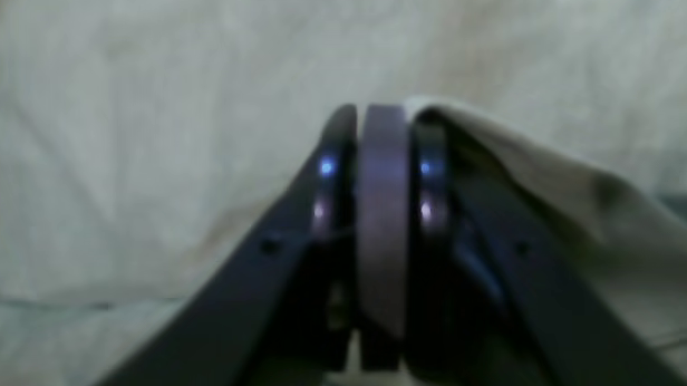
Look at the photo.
(1) Is it point (681, 156) or point (137, 56) that's closer to the camera?
Solution: Point (681, 156).
(2) Is it point (163, 54) or point (528, 8) that's closer to the camera?
Solution: Point (528, 8).
(3) Is it point (636, 6) or point (389, 0) that's closer to the camera?
Solution: Point (636, 6).
(4) Work out how far point (631, 6) is from the camera's viewpoint. Give it in cm.
Solution: Approximately 14.5 cm.
(5) What's the 3D distance point (389, 0) to point (528, 8) in cm?
Solution: Approximately 4.1 cm.
